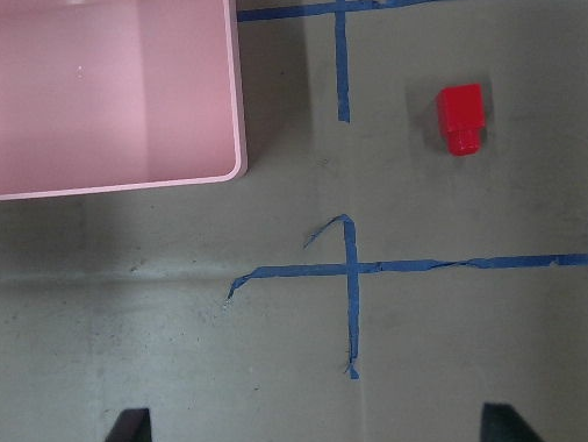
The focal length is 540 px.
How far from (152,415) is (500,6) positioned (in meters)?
0.49

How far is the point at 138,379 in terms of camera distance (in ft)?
1.68

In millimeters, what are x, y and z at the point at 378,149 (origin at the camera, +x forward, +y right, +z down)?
(494, 76, -65)

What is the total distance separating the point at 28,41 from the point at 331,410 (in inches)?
17.83

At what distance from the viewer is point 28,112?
1.680 feet

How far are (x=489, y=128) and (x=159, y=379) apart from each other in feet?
1.25

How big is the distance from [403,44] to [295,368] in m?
0.31

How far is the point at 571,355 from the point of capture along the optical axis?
487mm

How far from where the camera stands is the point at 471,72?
488 mm

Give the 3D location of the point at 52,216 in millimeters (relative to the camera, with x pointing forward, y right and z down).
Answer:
(514, -233, -4)

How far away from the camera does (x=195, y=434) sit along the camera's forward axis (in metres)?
0.51

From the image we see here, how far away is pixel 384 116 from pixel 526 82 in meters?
0.13

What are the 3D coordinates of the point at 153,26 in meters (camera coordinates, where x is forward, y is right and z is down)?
(0.503, -0.131, -0.183)

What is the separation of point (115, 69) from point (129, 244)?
167 millimetres

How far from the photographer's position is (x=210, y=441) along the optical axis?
0.51m

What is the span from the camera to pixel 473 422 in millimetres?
494

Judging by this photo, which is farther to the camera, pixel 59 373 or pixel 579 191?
pixel 59 373

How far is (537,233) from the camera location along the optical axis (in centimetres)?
48.7

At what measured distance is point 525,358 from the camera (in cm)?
49.0
